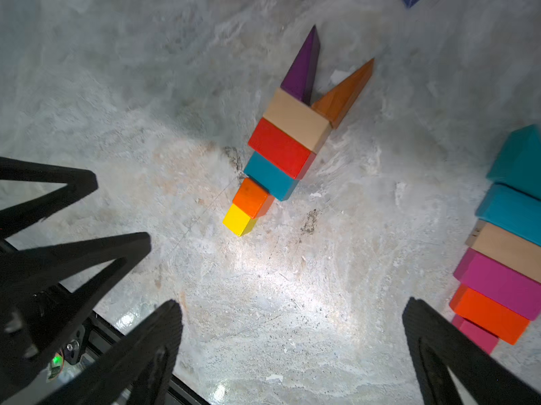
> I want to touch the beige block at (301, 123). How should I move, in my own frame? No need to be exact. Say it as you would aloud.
right by one centimetre; up by five centimetres; forward by fifteen centimetres
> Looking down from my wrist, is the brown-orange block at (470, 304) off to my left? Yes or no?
no
